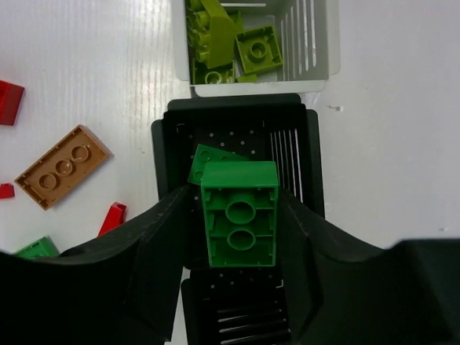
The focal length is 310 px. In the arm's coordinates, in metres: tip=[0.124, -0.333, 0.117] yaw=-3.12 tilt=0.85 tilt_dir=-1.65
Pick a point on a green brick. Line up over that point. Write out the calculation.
Green brick: at (241, 227)
Going straight down, the gripper lands at: (231, 195)
Offset right in the image ≈ 0.003 m
Offset up in the image ≈ -0.013 m
Image right, in the arm's axes = (cos(yaw), sin(yaw)) = (cos(-3.12), sin(-3.12)) = (-1.000, -0.022)
Image up, in the arm's axes = (-sin(yaw), cos(yaw)) = (0.022, -1.000)
Move = offset right · image right + offset up · image up = 0.003 · (-1.000, -0.022) + (-0.013) · (0.022, -1.000) = (-0.003, 0.013) m
Goal = tip + move = (0.124, -0.333) + (-0.003, 0.013) = (0.121, -0.320) m
Distance to move = √((-0.003)² + 0.013²) = 0.013 m
Already lined up (within 0.02 m)? 0.013 < 0.02, so yes
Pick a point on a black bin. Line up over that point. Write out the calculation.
Black bin: at (307, 156)
Going straight down, the gripper lands at: (231, 195)
Offset right in the image ≈ 0.042 m
Offset up in the image ≈ 0.018 m
Image right, in the arm's axes = (cos(yaw), sin(yaw)) = (cos(-3.12), sin(-3.12)) = (-1.000, -0.022)
Image up, in the arm's axes = (-sin(yaw), cos(yaw)) = (0.022, -1.000)
Move = offset right · image right + offset up · image up = 0.042 · (-1.000, -0.022) + 0.018 · (0.022, -1.000) = (-0.042, -0.019) m
Goal = tip + move = (0.124, -0.333) + (-0.042, -0.019) = (0.082, -0.352) m
Distance to move = √((-0.042)² + (-0.019)²) = 0.046 m
Already lined up (within 0.02 m)? 0.046 ≥ 0.02, so no
